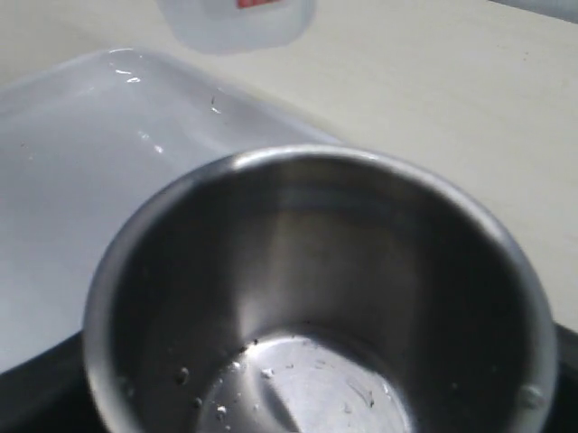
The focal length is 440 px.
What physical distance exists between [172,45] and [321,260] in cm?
24.6

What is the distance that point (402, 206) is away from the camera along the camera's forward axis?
9.5 cm

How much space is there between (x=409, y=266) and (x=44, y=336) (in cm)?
12.1

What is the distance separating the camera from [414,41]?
0.32 m

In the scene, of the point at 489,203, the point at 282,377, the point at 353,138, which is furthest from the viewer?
the point at 353,138

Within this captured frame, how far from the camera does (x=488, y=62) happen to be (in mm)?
302

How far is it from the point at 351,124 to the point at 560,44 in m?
0.19

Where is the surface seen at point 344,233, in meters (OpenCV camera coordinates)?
(0.014, 0.008, 0.107)

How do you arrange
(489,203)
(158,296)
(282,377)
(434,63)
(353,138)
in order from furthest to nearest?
(434,63) > (353,138) > (489,203) > (158,296) > (282,377)

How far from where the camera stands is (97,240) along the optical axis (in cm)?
17.9

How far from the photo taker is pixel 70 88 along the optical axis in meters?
0.26

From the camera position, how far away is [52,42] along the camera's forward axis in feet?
1.01

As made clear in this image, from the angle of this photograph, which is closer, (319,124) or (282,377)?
(282,377)

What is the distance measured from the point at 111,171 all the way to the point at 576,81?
28.3cm

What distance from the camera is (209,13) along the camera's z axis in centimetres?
35.2

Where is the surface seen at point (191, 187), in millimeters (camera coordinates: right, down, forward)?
(-20, -2, 90)

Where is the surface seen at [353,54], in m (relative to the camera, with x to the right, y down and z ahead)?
(0.045, -0.099, 0.307)

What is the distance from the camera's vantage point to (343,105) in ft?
0.85

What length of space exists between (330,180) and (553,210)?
0.15 m

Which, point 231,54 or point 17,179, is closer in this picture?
point 17,179

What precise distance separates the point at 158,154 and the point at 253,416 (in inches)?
7.26

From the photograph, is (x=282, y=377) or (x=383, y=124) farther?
(x=383, y=124)

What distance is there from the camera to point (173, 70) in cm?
27.2
